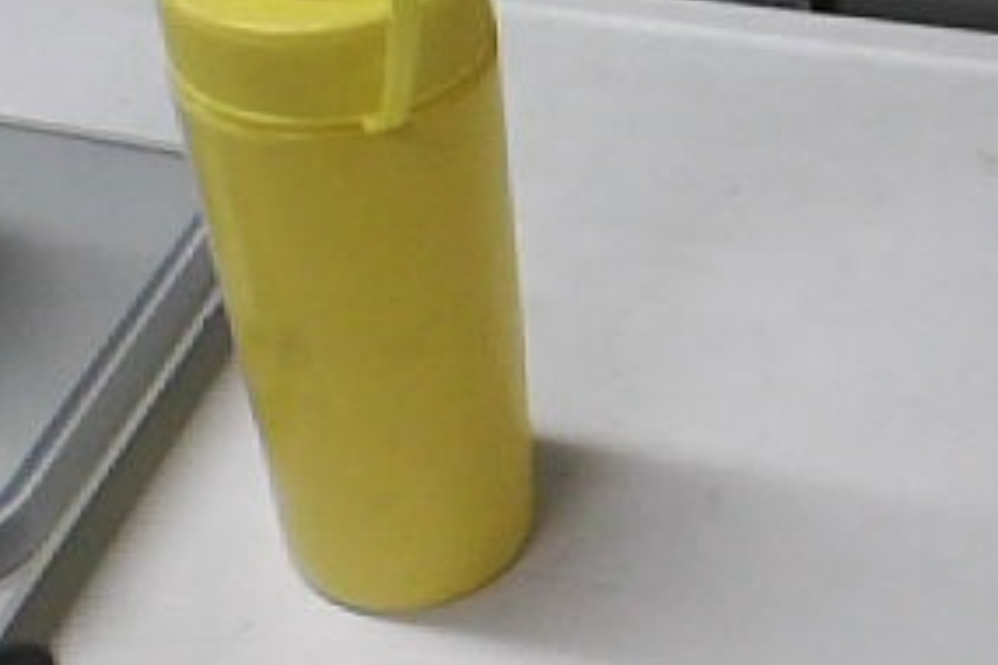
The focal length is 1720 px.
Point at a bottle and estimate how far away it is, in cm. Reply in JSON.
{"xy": [327, 12], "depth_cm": 29.5}
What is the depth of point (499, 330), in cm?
35.5
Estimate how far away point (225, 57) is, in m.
0.298
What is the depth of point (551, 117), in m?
0.549
